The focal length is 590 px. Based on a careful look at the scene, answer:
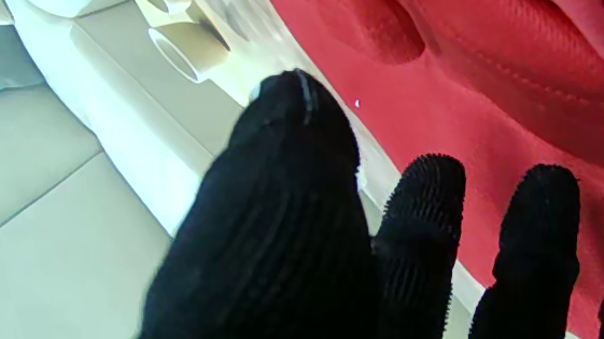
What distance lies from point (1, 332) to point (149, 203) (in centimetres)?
15.8

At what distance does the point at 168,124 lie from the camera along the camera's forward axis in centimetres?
68.2

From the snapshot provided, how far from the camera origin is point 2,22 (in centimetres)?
82.9

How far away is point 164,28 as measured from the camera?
77.1 cm

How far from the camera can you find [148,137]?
66.8 cm

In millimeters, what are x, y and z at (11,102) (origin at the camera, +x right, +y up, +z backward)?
(-311, 74, -731)

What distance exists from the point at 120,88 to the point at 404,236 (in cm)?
64.1

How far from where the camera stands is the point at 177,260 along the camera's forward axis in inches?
2.79

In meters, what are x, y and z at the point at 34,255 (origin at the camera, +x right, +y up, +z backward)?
(-0.235, -0.078, -0.603)

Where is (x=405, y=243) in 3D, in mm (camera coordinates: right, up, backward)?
(23, -16, -129)

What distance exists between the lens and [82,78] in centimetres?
73.5

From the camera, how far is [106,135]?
0.686 m

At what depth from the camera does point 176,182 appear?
0.624 meters

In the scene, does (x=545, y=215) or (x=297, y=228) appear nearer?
(x=297, y=228)

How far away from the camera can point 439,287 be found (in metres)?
0.125

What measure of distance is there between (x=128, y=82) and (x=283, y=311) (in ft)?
2.311

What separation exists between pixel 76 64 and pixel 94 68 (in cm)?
2.2

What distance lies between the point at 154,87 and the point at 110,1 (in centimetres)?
19.3
